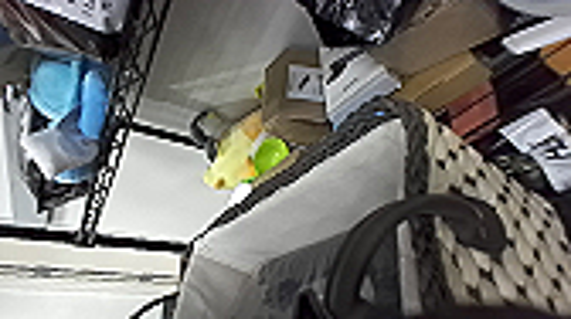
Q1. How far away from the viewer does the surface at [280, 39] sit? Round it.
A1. 69 centimetres

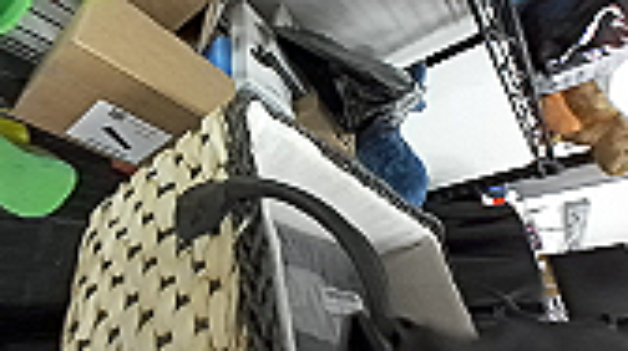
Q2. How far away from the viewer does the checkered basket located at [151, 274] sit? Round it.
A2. 20 centimetres

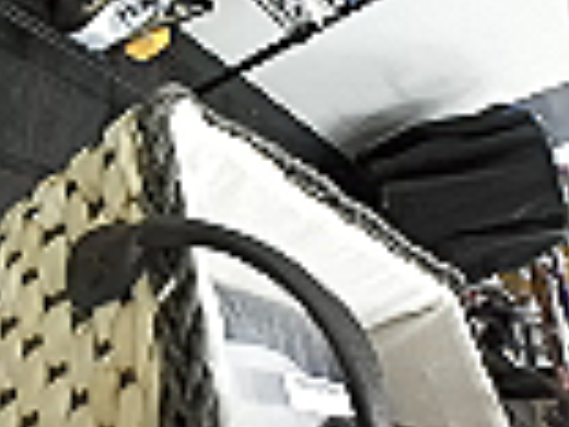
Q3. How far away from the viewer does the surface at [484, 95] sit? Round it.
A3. 195 centimetres

